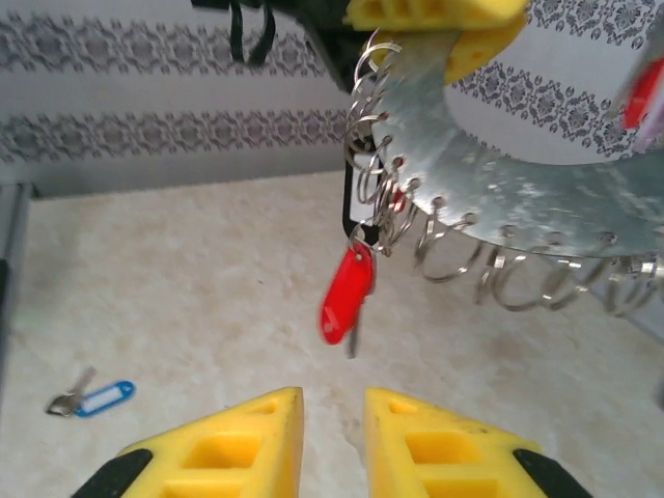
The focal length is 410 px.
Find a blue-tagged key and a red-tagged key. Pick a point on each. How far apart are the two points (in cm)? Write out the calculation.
Blue-tagged key: at (105, 398), depth ≈ 36.1 cm
Red-tagged key: at (351, 284), depth ≈ 16.3 cm
Gap in the image plane ≈ 24.1 cm
Depth gap = 36.1 − 16.3 = 19.8 cm
Total distance = √(gap in the image plane² + depth gap²) = √(24.1² + 19.8²) = 31.2 cm
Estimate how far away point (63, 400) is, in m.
0.35
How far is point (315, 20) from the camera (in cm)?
17.1
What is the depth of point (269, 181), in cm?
75.3
